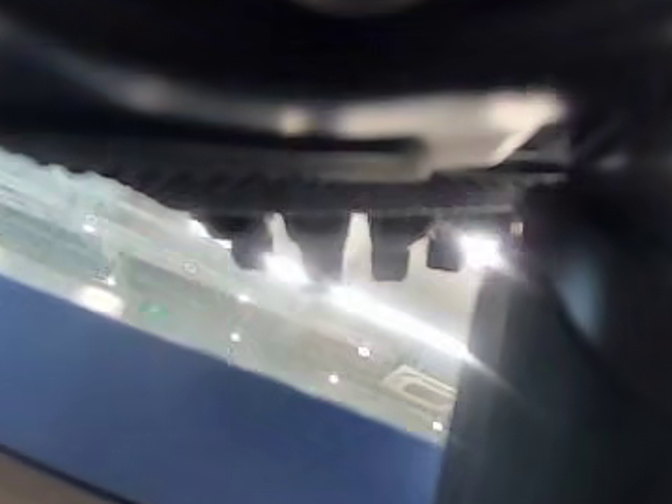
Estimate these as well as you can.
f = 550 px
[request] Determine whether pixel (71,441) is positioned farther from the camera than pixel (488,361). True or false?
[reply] True
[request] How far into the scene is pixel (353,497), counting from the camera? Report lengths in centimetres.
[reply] 12.4
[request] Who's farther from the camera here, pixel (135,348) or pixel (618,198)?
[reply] pixel (135,348)
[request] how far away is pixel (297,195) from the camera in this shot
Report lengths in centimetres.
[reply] 6.8
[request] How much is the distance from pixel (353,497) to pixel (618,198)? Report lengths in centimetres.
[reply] 9.6
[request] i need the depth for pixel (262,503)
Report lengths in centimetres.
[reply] 12.1
